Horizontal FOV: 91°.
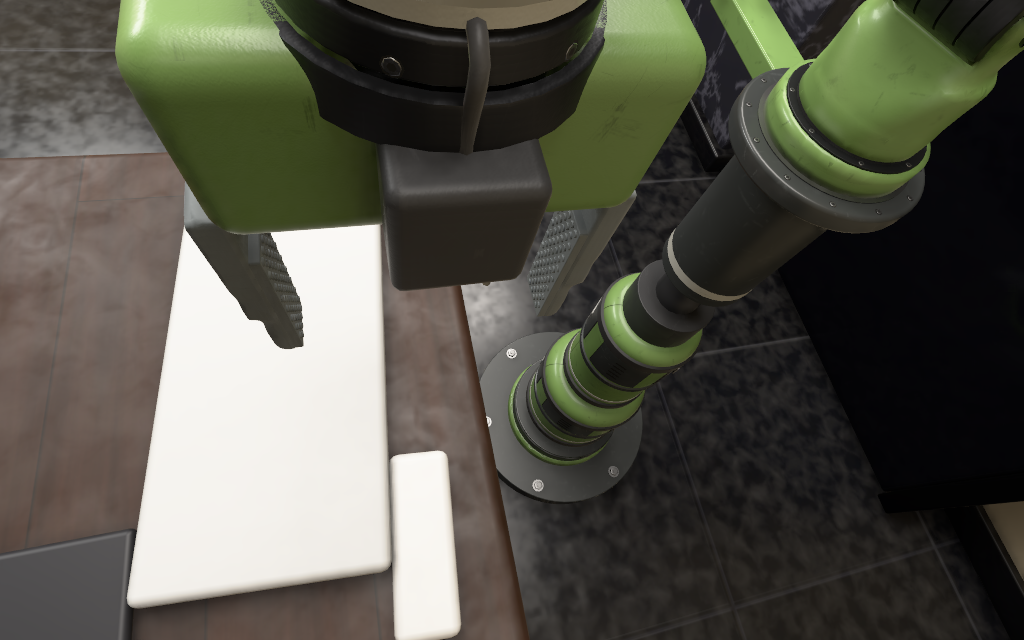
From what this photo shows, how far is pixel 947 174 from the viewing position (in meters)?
1.085

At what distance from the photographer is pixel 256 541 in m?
0.374

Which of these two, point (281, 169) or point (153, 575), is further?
point (153, 575)

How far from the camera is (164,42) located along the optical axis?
0.079 meters

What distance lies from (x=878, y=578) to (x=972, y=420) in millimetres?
446

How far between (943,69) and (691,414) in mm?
1101

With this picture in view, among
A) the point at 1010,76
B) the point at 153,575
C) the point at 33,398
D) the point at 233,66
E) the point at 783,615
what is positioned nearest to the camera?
the point at 233,66

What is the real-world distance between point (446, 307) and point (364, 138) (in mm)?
417

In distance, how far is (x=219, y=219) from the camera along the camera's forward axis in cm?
11.4

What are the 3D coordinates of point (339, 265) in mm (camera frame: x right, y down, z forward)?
(-164, -52, 480)

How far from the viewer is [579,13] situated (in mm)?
85

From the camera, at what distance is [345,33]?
78 mm

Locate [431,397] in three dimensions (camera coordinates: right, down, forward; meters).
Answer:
(-0.074, 0.072, 0.466)

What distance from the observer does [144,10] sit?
3.17 inches

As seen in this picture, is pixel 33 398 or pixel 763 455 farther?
pixel 763 455

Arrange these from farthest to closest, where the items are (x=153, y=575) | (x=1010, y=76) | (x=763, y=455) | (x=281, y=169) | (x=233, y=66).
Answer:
(x=763, y=455) > (x=1010, y=76) > (x=153, y=575) > (x=281, y=169) > (x=233, y=66)

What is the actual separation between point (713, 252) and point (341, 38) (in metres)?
0.498

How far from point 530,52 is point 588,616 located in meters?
1.225

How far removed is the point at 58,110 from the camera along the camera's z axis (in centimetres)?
138.6

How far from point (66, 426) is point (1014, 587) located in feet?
5.998

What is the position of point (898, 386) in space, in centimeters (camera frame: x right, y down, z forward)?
(95.6, 16.5, 124.8)

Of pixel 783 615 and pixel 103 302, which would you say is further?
pixel 783 615

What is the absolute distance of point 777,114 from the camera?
398 mm
